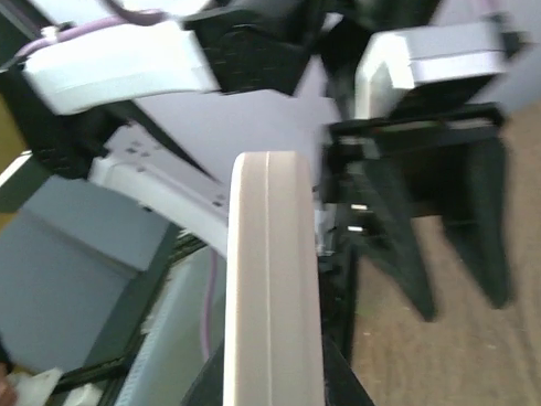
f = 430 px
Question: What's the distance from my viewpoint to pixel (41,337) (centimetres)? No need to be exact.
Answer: about 313 cm

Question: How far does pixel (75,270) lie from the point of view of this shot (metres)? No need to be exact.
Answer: about 3.39 m

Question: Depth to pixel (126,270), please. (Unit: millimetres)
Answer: about 3612 mm

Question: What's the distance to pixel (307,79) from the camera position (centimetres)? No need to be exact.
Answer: about 69 cm

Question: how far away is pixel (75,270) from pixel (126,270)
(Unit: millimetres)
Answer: about 396 mm

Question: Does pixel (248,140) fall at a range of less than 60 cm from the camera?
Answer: no

